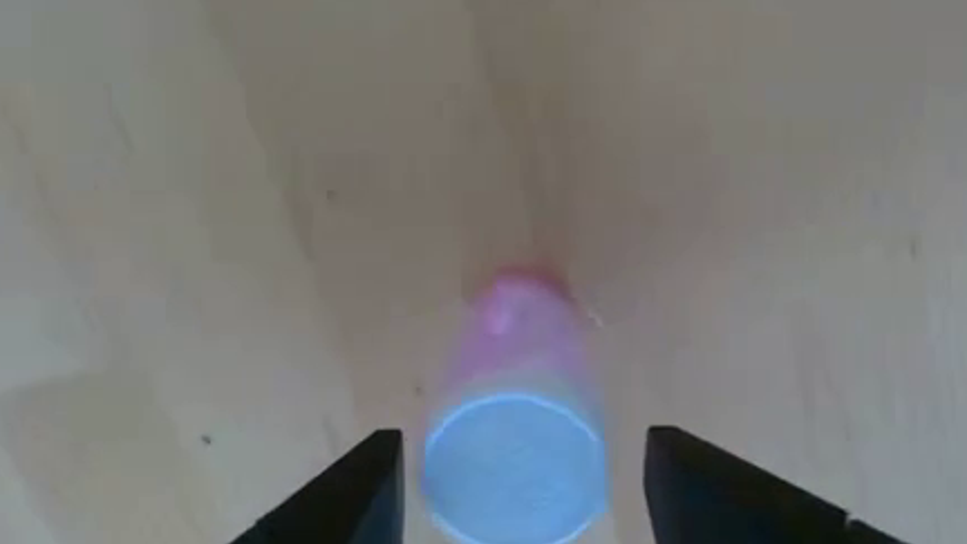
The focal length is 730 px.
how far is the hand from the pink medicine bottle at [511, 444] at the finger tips approx. 0.007 meters
